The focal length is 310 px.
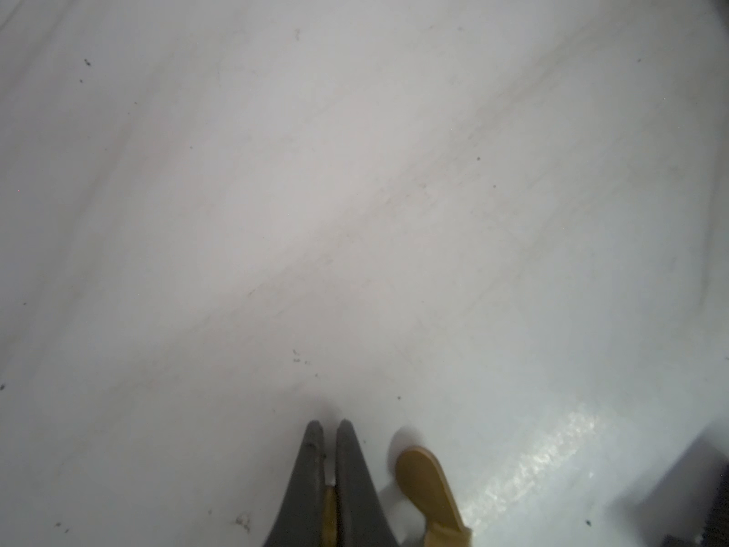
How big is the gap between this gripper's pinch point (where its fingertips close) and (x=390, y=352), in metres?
0.03

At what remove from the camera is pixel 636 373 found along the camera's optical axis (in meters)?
0.11

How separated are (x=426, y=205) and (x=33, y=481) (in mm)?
152

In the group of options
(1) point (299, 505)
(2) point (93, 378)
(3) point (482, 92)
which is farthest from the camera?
(3) point (482, 92)

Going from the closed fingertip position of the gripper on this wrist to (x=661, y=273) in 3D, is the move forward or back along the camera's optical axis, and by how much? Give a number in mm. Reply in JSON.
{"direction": "forward", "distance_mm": 18}

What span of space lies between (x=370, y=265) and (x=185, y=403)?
0.07 meters

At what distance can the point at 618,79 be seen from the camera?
4.66 inches

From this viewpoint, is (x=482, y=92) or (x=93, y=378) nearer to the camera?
(x=93, y=378)

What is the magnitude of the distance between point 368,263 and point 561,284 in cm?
6.4

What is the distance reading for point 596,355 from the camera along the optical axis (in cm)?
10.9

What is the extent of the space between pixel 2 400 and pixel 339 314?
113mm

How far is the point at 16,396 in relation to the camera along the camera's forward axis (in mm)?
88

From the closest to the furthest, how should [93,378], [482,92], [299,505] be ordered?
[299,505], [93,378], [482,92]

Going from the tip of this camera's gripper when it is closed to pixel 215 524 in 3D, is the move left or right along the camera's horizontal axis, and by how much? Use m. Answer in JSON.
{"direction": "left", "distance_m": 0.036}

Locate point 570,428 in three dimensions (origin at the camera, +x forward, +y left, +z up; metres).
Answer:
(0.106, -0.064, -0.046)

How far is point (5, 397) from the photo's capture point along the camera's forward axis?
88 mm

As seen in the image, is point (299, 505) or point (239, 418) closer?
point (299, 505)

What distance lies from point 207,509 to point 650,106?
0.20 m

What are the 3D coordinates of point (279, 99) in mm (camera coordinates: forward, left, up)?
(106, 31, 58)

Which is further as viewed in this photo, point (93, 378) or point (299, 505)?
point (93, 378)

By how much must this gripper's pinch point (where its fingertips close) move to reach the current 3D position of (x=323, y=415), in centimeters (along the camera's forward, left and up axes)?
(0.3, 0.3, 0.6)

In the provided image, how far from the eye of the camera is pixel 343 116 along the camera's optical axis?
10.7 centimetres

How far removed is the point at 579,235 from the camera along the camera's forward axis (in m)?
0.11

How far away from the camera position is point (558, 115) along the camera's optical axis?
0.12m

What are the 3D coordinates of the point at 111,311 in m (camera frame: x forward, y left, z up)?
(0.094, 0.085, -0.012)

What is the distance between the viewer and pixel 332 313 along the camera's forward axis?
0.10 metres

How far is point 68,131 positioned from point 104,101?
1.6cm
